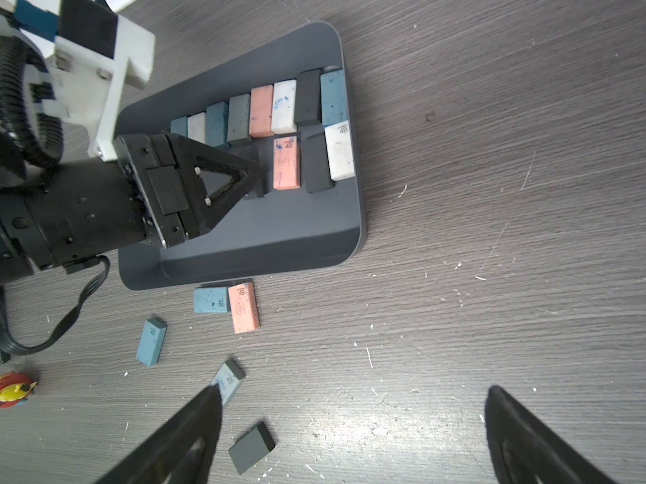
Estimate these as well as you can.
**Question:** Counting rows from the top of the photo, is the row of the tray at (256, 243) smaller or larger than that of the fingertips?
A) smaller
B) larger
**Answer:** A)

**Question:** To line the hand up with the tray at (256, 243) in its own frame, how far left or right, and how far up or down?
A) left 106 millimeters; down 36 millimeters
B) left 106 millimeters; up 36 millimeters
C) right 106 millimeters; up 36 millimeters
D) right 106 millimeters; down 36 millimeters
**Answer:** A)

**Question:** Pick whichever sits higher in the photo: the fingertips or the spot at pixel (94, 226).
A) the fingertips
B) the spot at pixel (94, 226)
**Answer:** B)

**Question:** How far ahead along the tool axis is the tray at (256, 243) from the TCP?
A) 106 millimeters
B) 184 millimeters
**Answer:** B)

